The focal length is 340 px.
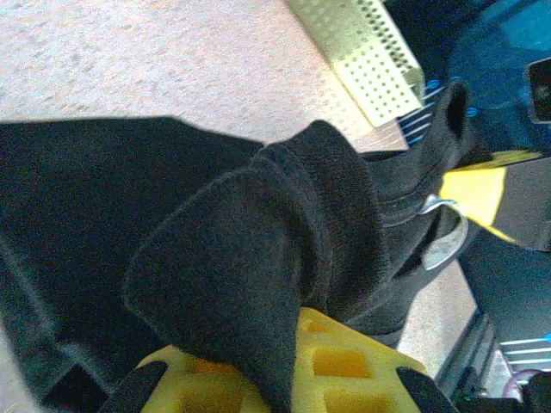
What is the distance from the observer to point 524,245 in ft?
0.66

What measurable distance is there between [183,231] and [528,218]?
214 millimetres

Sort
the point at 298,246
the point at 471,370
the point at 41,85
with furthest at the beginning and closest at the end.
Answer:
the point at 471,370, the point at 41,85, the point at 298,246

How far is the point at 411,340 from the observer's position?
0.40 m

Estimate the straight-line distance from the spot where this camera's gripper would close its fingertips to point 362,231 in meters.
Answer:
0.04

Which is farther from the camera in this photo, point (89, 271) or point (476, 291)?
point (476, 291)

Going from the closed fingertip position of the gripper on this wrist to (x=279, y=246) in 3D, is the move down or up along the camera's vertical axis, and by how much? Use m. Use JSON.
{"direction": "up", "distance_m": 0.025}

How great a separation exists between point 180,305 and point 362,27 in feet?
1.79

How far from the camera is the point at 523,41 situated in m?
0.61

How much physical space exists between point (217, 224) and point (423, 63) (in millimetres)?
793

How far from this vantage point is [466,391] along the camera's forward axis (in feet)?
1.50

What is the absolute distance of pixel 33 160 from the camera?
17.1 cm

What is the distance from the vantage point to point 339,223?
105 mm

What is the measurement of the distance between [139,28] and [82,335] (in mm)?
236

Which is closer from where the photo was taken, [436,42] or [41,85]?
[41,85]

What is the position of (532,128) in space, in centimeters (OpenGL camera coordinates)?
(47.1, 14.2, -60.7)

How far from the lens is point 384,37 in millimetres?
672

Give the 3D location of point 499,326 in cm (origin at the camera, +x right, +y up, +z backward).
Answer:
(44.7, -24.0, -66.0)

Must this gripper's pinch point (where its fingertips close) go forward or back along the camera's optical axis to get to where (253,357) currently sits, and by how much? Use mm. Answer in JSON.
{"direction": "back", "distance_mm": 34}

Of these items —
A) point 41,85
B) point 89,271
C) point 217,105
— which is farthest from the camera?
point 217,105

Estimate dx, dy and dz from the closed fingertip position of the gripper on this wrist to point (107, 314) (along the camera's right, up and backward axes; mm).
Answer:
(-86, -20, -74)

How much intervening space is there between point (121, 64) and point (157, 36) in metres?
0.06

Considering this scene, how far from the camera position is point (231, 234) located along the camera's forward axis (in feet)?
0.23

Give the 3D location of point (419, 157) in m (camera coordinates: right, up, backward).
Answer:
(0.079, 0.026, -0.182)

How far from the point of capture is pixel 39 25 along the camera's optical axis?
209 millimetres

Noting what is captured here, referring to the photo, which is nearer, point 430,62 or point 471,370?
point 471,370
